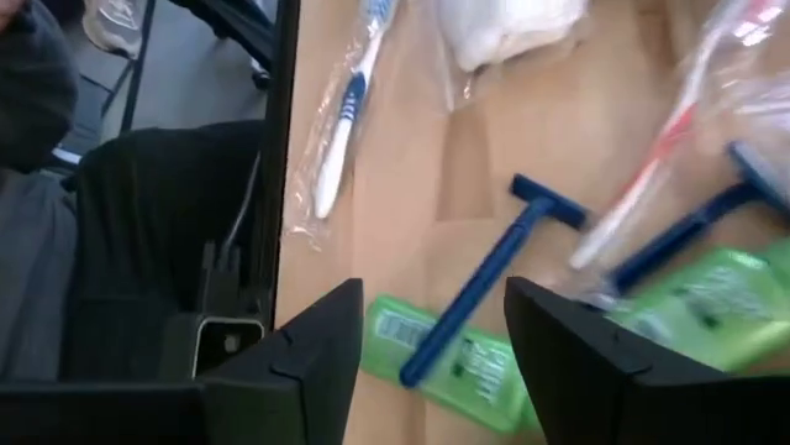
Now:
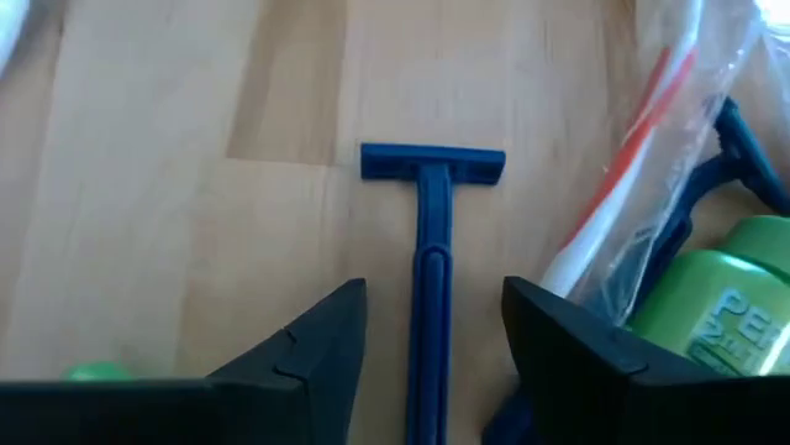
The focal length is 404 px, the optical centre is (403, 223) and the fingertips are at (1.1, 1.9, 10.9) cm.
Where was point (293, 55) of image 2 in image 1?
[462, 158]
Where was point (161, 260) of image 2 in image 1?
[410, 282]
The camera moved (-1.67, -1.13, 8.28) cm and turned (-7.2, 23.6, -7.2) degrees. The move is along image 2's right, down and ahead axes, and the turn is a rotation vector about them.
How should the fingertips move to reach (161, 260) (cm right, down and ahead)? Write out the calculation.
In image 1: (410, 282)
Lens distortion: small
Corrected for the turn = (410, 282) rotated by (7.2, -23.6, 7.2) degrees = (231, 222)
Disparity in x = 231 − 161 = 70 px
Pixels from centre = 231 − 403 = -172 px
Depth = (focal length × move right − pixels from centre × move ahead) / disparity = (404 × (-1.67) − (-172) × 8.28) / 70 = (-674.68 − (-1424.16)) / 70 = 749.48 / 70 = 10.7 cm
Right of the camera = (x − centre x) × depth / focal length = (161 − 403) × 10.7 / 404 = -6.4 cm
Down from the camera = (y − centre y) × depth / focal length = (260 − 223) × 10.7 / 404 = 1.0 cm
From the fingertips = (right, down, depth) − fingertips = (-6.4, 1.0, 10.7) − (1.1, 1.9, 10.9) = (-7.5, -0.9, -0.2) cm
Between the fingers? no
